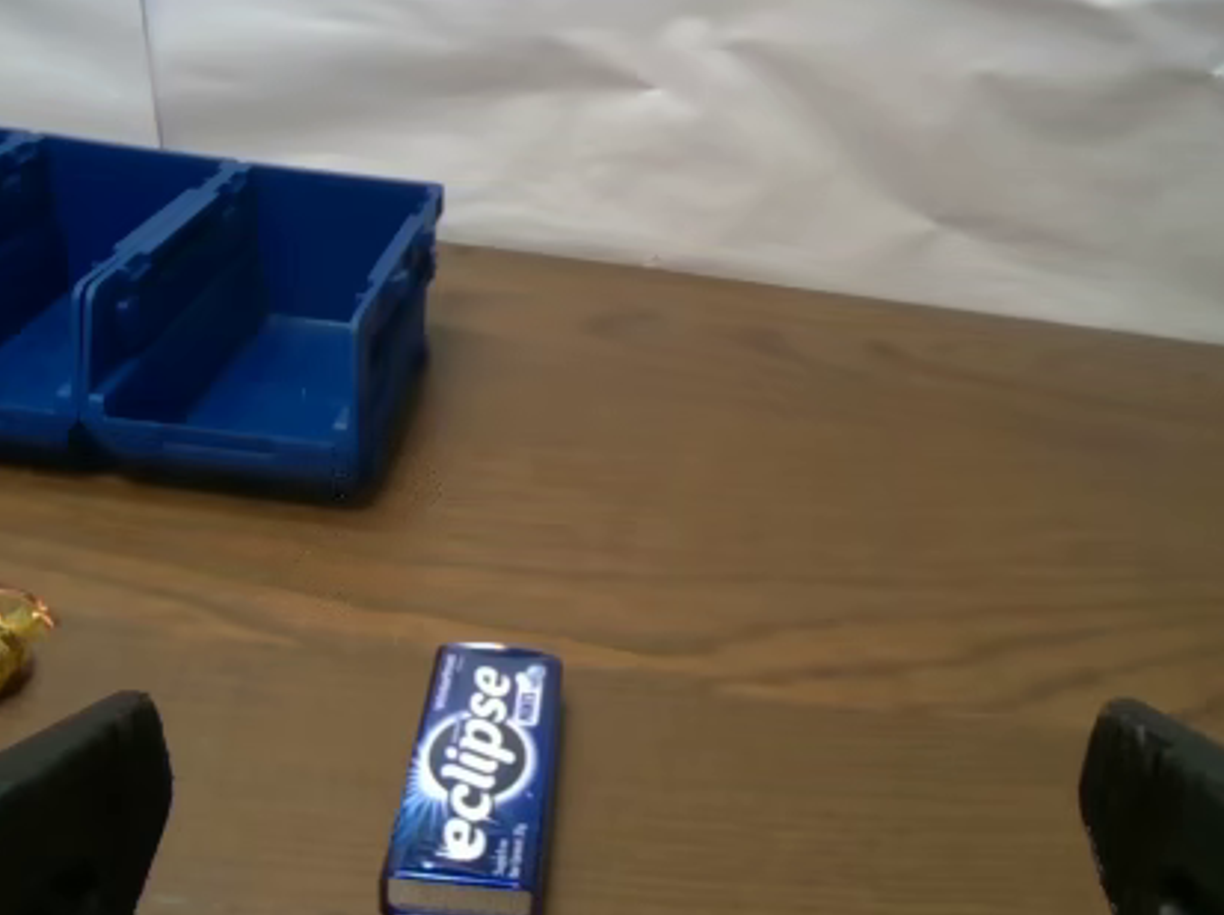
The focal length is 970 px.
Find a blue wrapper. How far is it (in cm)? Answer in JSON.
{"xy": [463, 877], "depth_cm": 23.0}
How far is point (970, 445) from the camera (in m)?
0.49
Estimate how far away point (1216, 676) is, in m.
0.36
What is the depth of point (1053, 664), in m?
0.36
